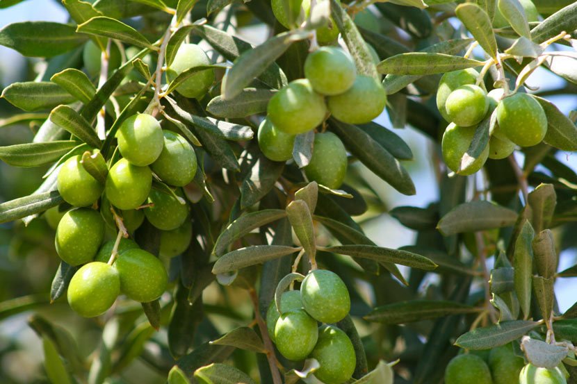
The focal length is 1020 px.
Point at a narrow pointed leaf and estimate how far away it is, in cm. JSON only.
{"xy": [384, 255], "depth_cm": 41.4}
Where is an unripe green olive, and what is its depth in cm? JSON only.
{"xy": [79, 235], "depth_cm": 40.5}
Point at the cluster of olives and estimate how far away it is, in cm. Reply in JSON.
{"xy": [128, 204], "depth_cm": 39.0}
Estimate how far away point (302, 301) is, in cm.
39.3
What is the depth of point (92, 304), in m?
0.393
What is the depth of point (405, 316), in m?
0.478
